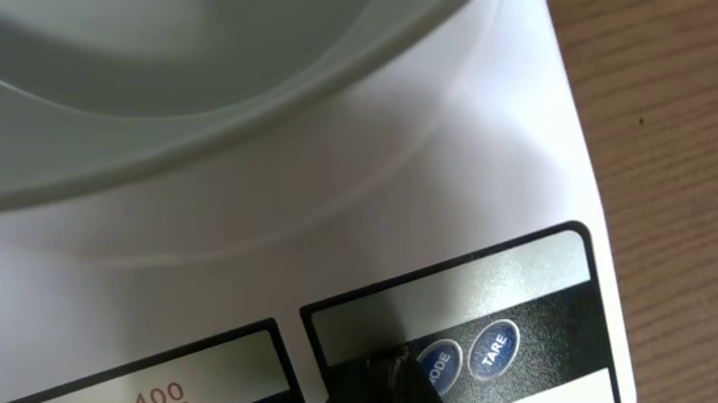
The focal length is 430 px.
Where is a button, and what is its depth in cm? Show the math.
Location: (494, 348)
Endpoints: (477, 379), (510, 322)
Size in pixels = sqrt((510 - 477)^2 + (379 - 322)^2) = 66 px
Actual size: about 1.5 cm
Depth = focal length * actual size / size in pixels = 430 * 1.5 / 66 = 9.8 cm
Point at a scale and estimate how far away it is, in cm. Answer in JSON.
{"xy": [375, 229], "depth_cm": 9.1}
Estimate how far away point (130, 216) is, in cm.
8.4
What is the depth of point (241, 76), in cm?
9.3
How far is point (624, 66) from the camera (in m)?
0.12
